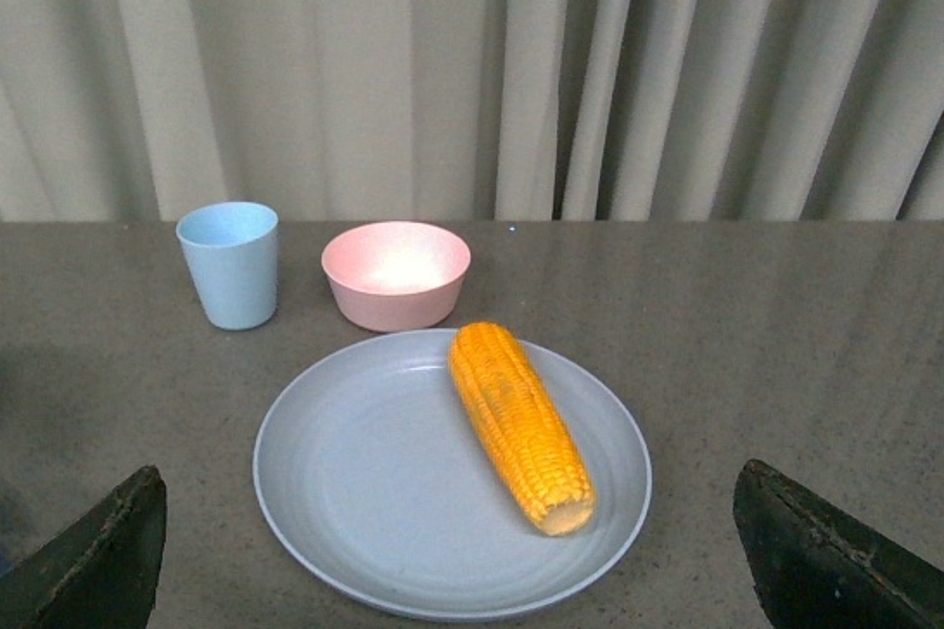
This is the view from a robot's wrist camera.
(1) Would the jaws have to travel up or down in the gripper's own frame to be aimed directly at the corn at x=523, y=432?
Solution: down
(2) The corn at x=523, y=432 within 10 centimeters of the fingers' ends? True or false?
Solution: false
